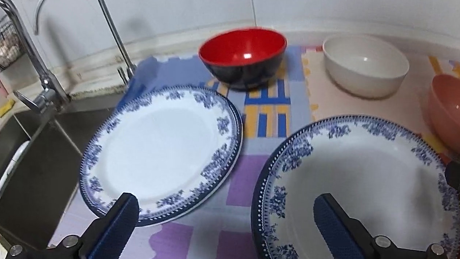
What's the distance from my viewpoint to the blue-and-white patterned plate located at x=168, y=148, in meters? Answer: 0.253 meters
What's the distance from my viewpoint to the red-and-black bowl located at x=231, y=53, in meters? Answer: 0.324 meters
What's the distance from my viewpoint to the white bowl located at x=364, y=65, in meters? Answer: 0.282 meters
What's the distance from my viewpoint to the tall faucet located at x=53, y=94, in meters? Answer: 0.410 meters
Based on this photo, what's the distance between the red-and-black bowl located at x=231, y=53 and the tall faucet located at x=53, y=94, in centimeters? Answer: 42.7 centimeters
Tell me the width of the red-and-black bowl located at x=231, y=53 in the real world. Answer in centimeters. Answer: 9.5 centimeters
